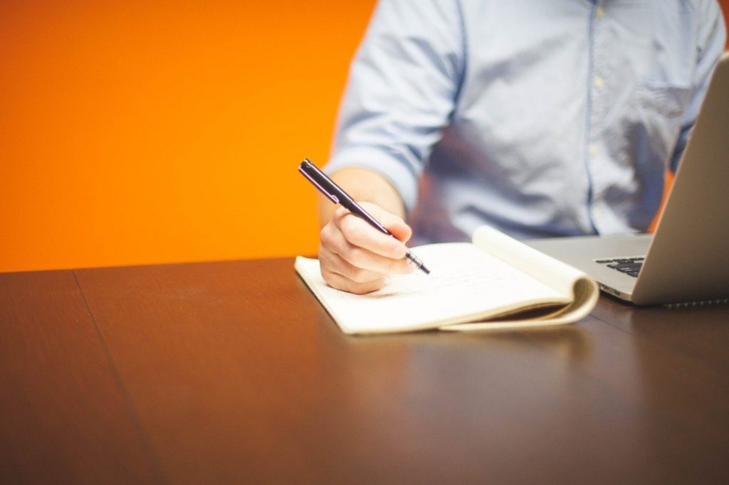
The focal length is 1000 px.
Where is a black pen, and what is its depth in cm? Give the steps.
Pixel: (348, 204)
Opposite edges: (302, 163), (428, 271)
Apparent size = √((428 − 302)² + (271 − 163)²) = 166 px
Physical size ≈ 13.2 cm
Distance = focal length × physical size ÷ apparent size = 1000 × 13.2 ÷ 166 = 79.5 cm
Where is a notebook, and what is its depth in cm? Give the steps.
Pixel: (463, 291)
Opposite edges: (319, 298), (596, 284)
Apparent size = √((596 − 319)² + (298 − 284)²) = 277 px
Physical size ≈ 21.0 cm
Distance = focal length × physical size ÷ apparent size = 1000 × 21.0 ÷ 277 = 75.8 cm
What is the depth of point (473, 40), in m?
1.170
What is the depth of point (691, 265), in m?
0.746
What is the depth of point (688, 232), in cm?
72.5
